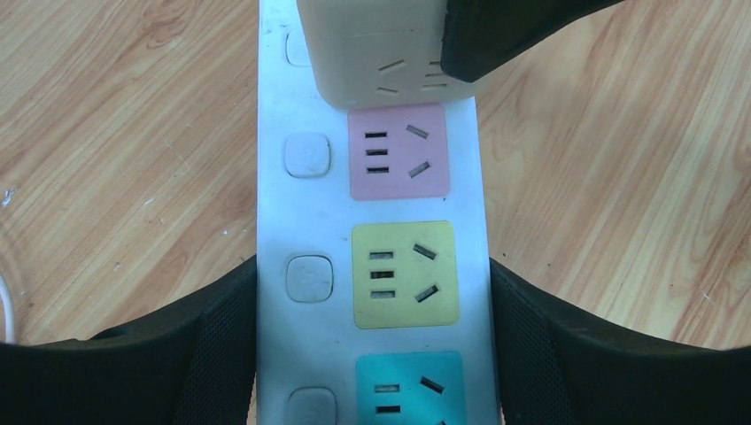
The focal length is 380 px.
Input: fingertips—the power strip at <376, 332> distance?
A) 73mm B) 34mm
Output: B) 34mm
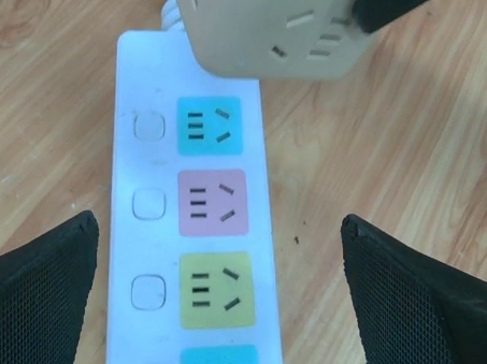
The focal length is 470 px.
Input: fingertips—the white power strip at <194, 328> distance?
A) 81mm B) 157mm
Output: A) 81mm
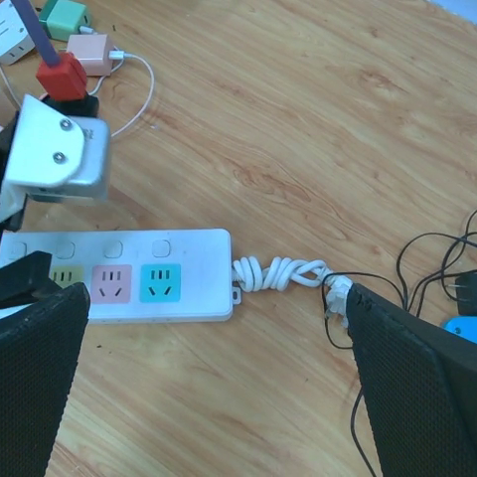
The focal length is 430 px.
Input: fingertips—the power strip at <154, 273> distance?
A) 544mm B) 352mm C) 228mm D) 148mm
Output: C) 228mm
